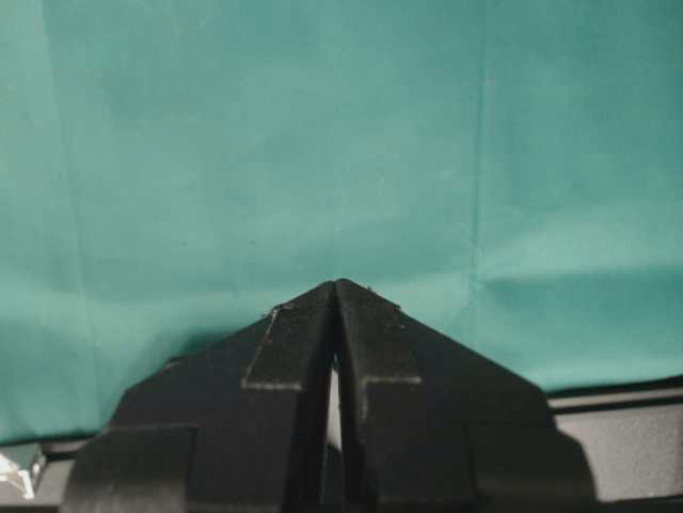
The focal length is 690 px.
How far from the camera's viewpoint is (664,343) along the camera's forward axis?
20.32 inches

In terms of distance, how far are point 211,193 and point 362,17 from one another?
5.56 inches

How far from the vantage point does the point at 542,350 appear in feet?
1.664

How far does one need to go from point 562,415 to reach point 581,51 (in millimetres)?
271

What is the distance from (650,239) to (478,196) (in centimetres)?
13.1

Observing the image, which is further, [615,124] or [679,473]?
[679,473]

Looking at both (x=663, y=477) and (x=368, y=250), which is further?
(x=663, y=477)

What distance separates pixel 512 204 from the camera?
0.461 m

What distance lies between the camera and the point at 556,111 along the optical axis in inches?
17.36

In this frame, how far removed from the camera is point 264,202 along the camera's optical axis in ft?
1.458

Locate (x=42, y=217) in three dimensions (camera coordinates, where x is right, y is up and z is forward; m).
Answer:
(-0.187, 0.031, 0.437)

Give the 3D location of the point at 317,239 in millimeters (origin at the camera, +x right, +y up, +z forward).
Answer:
(-13, 18, 457)

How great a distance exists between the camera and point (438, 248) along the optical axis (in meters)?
0.467

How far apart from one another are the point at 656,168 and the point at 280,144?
0.251 meters

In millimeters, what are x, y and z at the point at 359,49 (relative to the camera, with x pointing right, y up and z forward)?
(13, 130, 415)

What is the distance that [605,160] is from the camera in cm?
45.7

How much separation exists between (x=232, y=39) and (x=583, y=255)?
275mm

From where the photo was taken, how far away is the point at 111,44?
0.403m

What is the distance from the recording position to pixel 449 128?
1.436 ft

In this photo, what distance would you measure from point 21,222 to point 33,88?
0.280 feet

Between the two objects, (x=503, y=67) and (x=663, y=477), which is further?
(x=663, y=477)
